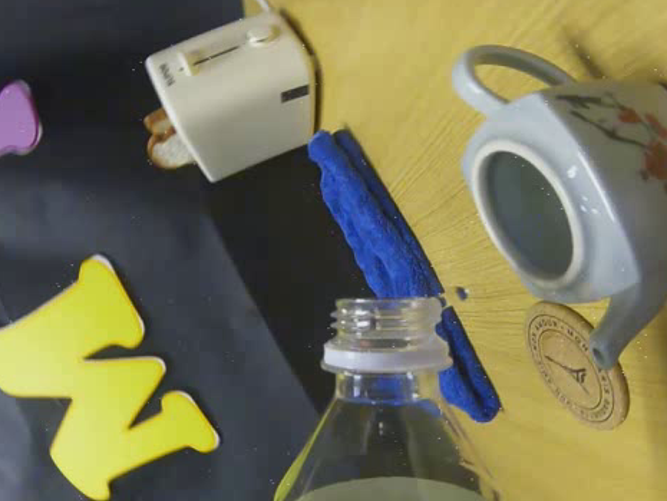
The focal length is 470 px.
| camera-to-open teapot at column 591, row 195 distance | 0.07 metres |
| camera depth of the blue cloth at column 396, row 260 | 0.41 metres |
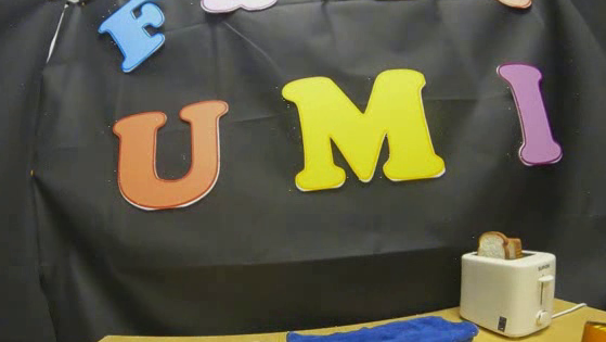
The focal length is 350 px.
| camera-to-point at column 461, row 39 distance | 0.81 metres |
| camera depth of the point at column 453, row 41 | 0.81 metres |
